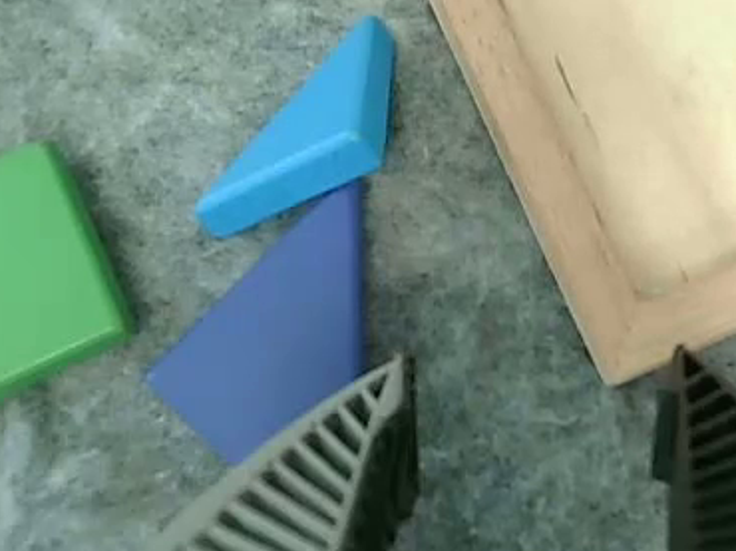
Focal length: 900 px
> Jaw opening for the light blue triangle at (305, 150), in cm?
1.8 cm
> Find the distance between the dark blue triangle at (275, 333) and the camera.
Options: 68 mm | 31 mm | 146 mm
146 mm
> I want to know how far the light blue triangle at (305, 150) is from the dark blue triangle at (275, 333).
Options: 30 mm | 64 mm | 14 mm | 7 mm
30 mm
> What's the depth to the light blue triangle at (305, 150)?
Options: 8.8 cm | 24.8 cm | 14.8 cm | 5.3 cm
14.8 cm
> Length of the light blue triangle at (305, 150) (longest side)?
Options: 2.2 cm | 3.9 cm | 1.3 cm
3.9 cm
